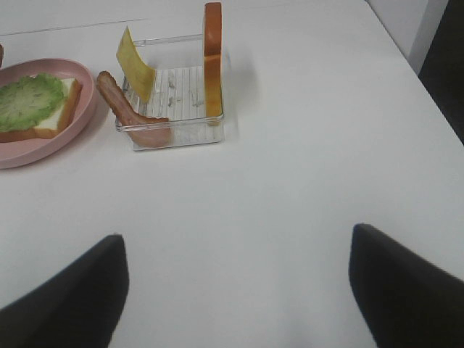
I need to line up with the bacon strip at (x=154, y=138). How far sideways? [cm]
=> 9.5 centimetres to the left
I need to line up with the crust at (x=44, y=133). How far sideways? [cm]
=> 24.2 centimetres to the left
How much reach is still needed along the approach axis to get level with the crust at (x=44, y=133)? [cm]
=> 37.1 centimetres
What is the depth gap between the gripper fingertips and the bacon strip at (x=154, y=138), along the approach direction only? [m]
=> 0.341 metres
